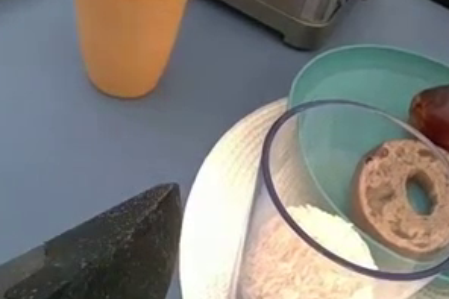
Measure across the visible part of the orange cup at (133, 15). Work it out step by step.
True span ≈ 7.3 cm
Edges: (76, 15), (182, 15)
Apparent span = 182 − 76 = 106 px
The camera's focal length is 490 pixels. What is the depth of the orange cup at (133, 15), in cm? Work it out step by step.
Depth = focal length × true span ÷ apparent span = 490 × 7.3 ÷ 106 = 33.7 cm
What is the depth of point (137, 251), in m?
0.09
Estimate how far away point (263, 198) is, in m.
0.17
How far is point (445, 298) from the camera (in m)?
0.34
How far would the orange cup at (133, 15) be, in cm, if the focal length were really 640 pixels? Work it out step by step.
Depth = focal length × true span ÷ apparent span = 640 × 7.3 ÷ 106 = 44.1 cm
